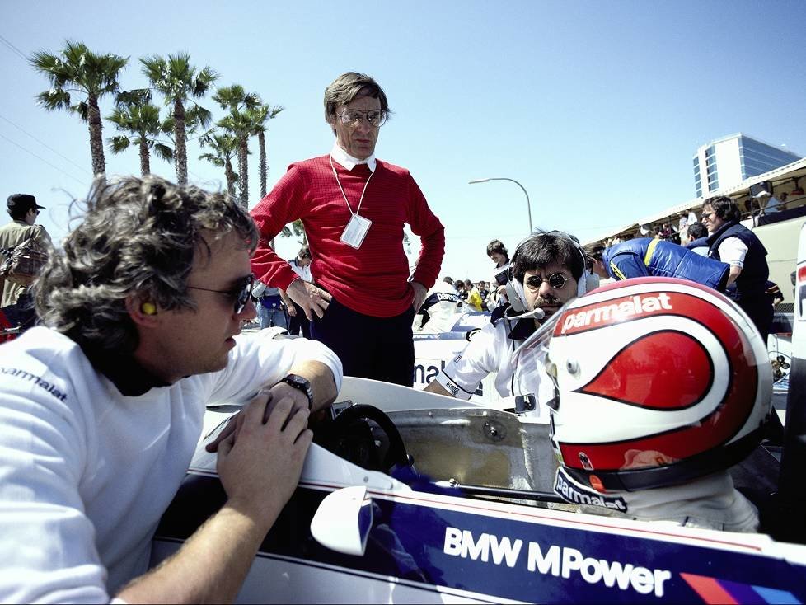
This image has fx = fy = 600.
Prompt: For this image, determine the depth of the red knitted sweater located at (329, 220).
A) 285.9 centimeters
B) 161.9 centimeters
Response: B

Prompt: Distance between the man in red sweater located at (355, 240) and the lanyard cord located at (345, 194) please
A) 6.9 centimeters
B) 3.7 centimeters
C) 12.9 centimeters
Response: C

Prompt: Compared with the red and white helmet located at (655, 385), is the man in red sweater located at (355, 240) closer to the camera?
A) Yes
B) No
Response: B

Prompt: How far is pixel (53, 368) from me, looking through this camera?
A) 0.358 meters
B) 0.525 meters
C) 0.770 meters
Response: C

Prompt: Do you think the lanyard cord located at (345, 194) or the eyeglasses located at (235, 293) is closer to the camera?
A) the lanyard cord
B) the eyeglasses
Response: B

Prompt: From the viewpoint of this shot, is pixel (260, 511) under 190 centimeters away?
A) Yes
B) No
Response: A

